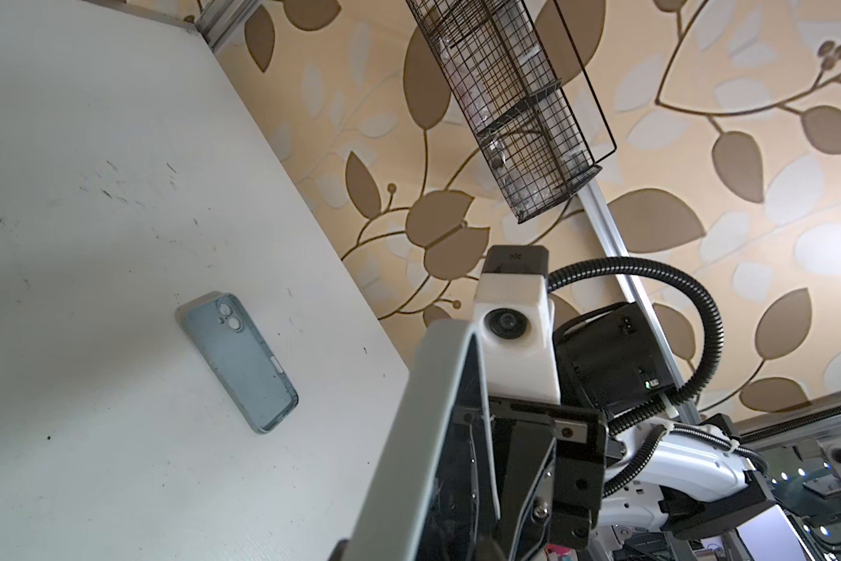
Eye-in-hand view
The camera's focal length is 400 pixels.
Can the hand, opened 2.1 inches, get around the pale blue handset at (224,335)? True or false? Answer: False.
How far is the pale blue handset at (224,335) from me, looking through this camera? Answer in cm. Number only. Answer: 45.1
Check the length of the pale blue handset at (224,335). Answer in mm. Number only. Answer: 155
